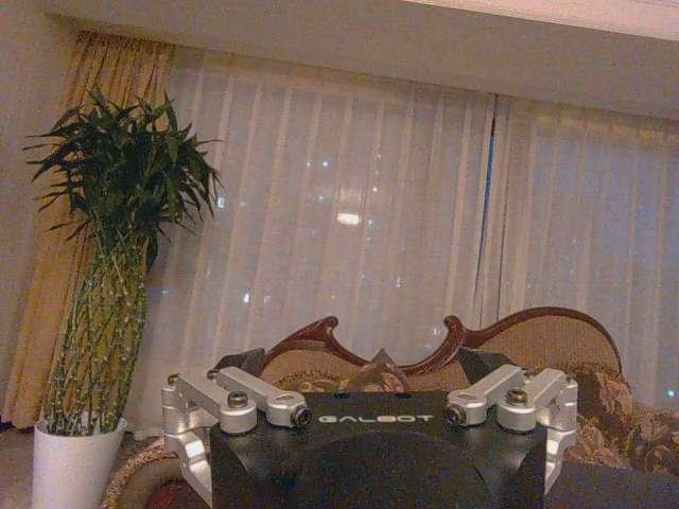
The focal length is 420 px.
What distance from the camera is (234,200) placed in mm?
2592

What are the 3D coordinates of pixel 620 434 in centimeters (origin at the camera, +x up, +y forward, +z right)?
(-67.7, 160.7, 108.4)

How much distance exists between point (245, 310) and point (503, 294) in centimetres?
160.7

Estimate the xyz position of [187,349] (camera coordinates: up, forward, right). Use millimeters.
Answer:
(-539, 2509, -923)

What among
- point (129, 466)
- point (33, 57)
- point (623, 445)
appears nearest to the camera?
point (129, 466)

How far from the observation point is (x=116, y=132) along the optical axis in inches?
66.86

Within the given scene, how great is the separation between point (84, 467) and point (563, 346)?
6.835ft

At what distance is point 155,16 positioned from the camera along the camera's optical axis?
216.3 cm

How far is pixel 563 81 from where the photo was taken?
2.24 m

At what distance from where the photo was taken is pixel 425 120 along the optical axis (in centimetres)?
266.1

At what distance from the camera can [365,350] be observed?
8.356 feet

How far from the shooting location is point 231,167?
260.8 cm

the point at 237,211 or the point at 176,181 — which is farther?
the point at 237,211

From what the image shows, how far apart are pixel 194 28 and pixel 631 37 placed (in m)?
2.10

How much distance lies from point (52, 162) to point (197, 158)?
1.859ft

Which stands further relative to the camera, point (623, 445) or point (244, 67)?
point (244, 67)

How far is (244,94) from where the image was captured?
2.65 meters
